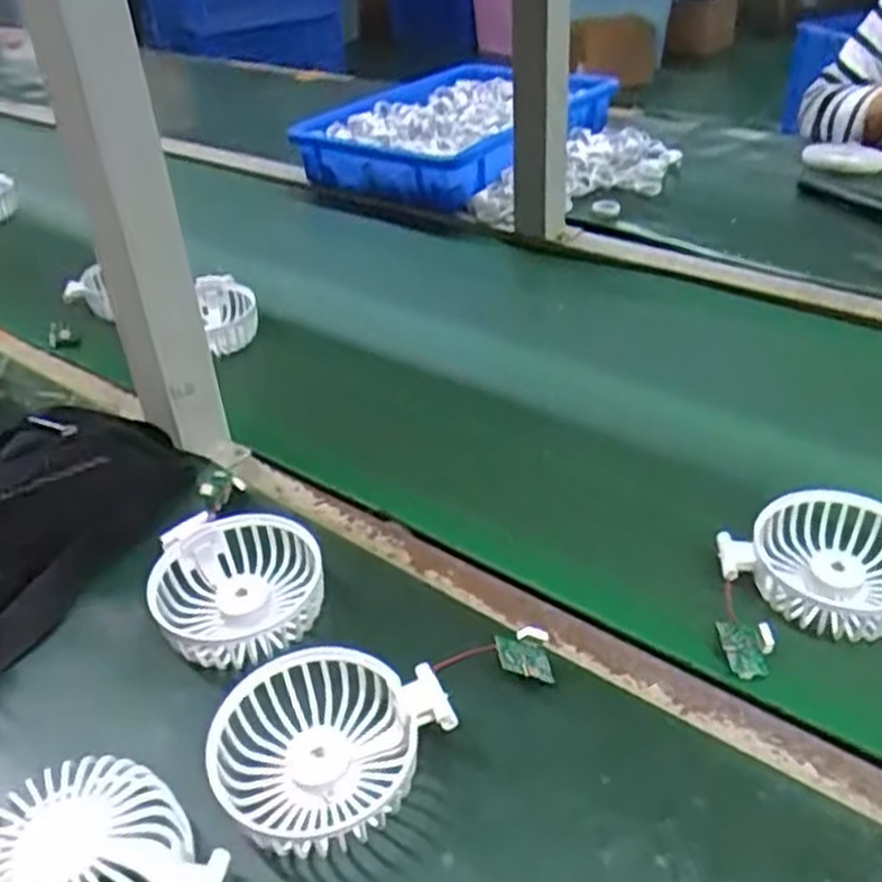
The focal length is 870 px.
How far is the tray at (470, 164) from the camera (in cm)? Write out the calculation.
Edge pixels: (311, 183), (615, 81)
Actual size ≈ 38.3 cm
Apparent size = √((615 - 311)² + (183 - 81)²) = 321 px
Depth = focal length × actual size / apparent size = 870 × 38.3 / 321 = 103.8 cm
